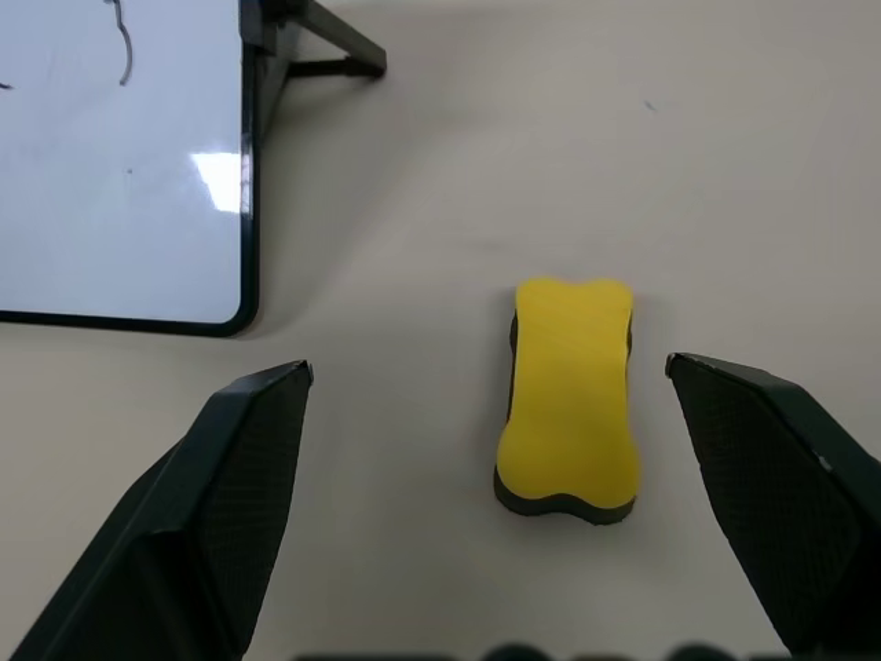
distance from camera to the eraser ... 15.1 centimetres
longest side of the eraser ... 6.7 centimetres
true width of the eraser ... 3.3 centimetres
